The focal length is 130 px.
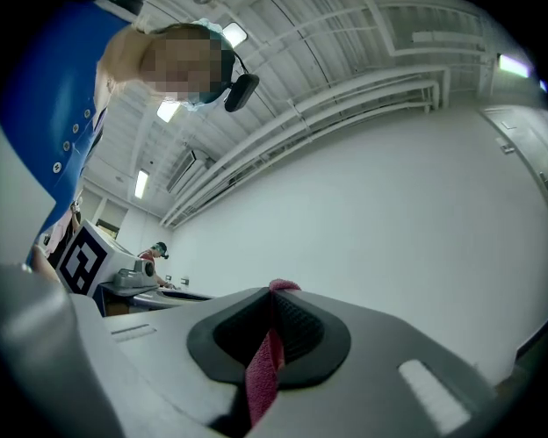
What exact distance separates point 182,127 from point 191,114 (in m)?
0.260

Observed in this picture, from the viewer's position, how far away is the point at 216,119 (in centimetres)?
136.4

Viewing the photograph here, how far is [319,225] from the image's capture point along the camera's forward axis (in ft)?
3.410

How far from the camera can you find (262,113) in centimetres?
135.5

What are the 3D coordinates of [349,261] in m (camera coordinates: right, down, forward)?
(0.506, 0.284, 0.802)

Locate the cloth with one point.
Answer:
(265, 371)

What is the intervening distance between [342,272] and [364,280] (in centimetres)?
15.1

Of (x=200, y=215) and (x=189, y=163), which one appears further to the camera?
(x=200, y=215)

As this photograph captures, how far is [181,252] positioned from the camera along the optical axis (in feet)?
8.365

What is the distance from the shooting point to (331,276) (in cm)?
82.7

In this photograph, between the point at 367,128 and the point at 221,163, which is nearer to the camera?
the point at 367,128

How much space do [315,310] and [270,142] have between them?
5.138 feet

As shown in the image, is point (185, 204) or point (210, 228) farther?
point (185, 204)

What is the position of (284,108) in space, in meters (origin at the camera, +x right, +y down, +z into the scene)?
(0.132, -1.311, 1.297)

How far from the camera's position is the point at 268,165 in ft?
5.365

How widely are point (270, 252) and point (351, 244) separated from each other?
0.704 m

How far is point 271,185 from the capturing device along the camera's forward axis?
62.81 inches

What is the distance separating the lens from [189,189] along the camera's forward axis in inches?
83.22
